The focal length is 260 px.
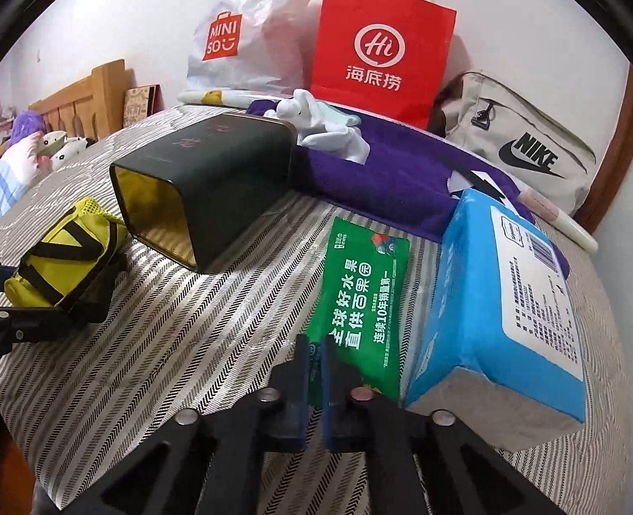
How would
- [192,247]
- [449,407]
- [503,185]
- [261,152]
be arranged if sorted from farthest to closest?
[503,185], [261,152], [192,247], [449,407]

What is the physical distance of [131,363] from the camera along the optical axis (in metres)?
0.10

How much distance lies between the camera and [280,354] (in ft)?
0.41

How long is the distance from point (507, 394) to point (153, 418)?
147mm

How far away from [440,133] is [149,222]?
50.7 centimetres

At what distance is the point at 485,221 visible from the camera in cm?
13.4

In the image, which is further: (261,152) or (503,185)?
(503,185)

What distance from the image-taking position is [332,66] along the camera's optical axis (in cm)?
38.4

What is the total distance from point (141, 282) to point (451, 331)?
0.17 meters

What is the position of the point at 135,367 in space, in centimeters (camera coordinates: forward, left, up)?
(10.2, 9.3, -5.4)

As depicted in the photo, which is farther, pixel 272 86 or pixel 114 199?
pixel 272 86

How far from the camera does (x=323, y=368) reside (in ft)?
0.30

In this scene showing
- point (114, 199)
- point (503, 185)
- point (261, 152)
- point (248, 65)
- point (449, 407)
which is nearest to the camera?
point (449, 407)

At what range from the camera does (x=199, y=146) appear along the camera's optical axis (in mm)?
136

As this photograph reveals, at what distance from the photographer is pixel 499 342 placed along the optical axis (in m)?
0.07

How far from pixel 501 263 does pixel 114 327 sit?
0.688ft

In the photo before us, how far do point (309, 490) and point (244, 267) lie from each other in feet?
0.42

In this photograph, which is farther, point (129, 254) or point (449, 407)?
point (129, 254)

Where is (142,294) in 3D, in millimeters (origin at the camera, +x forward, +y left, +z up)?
(132, 105, -21)

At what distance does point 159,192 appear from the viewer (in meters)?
0.12

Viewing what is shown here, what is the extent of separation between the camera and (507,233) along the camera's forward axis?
0.13m

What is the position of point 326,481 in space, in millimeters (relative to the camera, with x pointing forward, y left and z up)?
(82, -4, -95)

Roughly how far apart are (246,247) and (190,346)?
0.251 feet
